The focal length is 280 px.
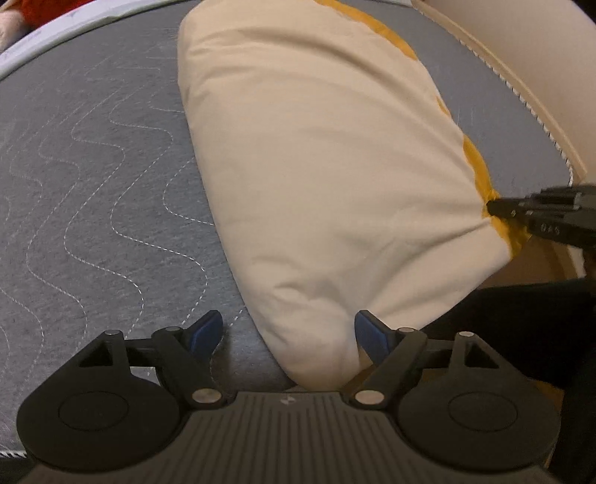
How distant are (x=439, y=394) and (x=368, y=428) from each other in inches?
0.82

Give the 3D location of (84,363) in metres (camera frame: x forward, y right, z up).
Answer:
(0.064, -0.066, -0.037)

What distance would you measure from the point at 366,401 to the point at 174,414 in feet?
0.142

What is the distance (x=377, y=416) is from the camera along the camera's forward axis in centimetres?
5.0

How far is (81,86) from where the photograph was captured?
24.2 centimetres

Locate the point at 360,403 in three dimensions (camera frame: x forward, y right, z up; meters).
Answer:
(0.055, 0.016, -0.036)

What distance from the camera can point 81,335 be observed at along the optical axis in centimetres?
14.7

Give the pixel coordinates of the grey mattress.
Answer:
(93, 179)

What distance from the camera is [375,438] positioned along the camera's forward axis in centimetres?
4.4

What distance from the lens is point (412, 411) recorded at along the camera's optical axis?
0.049 m

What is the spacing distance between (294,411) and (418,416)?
0.027m

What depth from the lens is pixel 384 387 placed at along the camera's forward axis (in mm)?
61

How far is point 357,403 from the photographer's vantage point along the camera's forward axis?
0.056m

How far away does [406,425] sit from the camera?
0.045 metres

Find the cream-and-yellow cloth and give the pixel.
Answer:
(328, 179)
